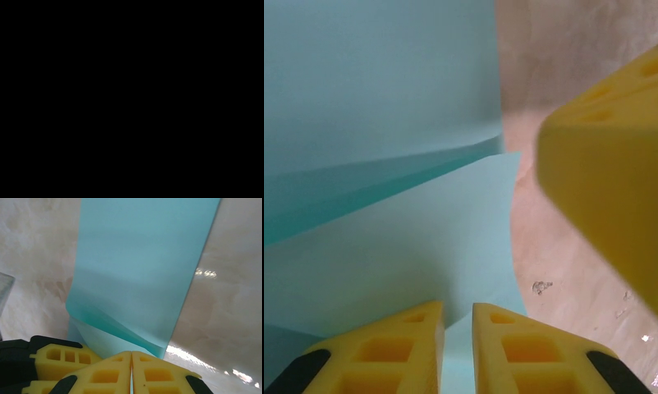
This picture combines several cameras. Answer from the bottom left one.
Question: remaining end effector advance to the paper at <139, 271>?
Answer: 0.036 m

